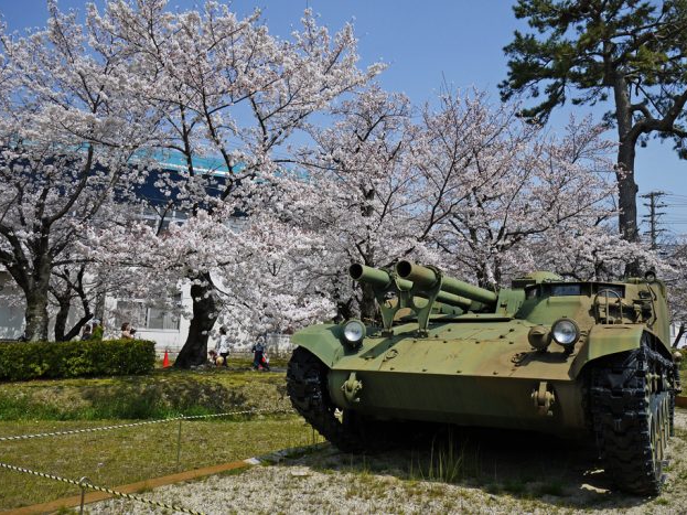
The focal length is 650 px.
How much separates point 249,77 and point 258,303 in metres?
4.74

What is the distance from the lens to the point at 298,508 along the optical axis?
5.51 metres

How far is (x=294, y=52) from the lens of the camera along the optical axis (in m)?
14.3

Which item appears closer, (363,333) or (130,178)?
(363,333)

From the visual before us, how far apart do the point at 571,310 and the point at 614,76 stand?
15113 mm

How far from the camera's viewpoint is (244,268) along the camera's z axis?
12.9 m

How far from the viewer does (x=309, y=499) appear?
19.0ft

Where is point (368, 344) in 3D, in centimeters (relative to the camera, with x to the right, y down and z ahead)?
(29, 99, 739)

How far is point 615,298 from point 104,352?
1026 centimetres

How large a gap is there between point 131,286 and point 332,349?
11599 mm

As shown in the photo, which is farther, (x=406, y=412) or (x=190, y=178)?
(x=190, y=178)

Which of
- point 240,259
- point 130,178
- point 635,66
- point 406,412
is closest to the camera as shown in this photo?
point 406,412

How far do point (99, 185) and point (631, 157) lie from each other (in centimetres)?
1560

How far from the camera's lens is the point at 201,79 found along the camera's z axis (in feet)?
43.0

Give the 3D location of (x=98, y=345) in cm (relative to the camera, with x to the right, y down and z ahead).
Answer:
(-505, 182, 1352)

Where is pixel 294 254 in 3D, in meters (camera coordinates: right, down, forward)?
(-1.08, -0.07, 14.51)

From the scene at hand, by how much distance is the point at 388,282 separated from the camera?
283 inches

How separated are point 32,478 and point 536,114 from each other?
713 inches

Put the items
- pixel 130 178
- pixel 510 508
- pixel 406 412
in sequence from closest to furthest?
pixel 510 508 < pixel 406 412 < pixel 130 178

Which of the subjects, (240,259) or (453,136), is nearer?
(240,259)

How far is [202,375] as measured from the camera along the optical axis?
13.5 meters

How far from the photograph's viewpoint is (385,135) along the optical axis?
58.0 ft

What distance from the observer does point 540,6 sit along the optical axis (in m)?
19.2
